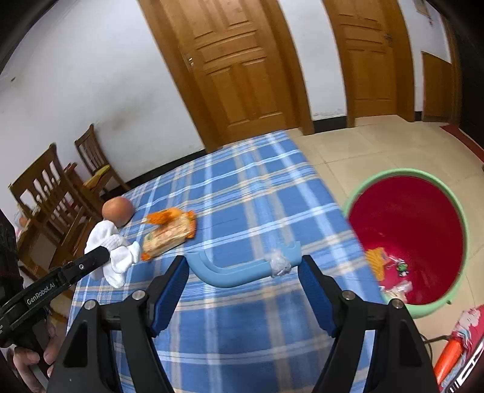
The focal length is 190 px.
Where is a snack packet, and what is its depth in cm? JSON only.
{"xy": [170, 235], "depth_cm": 26.0}
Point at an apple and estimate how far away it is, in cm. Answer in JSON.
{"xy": [117, 210], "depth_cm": 33.7}
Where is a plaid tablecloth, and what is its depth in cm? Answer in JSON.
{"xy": [242, 194], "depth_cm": 30.0}
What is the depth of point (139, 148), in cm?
152.9
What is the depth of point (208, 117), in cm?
153.9
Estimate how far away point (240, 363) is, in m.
0.134
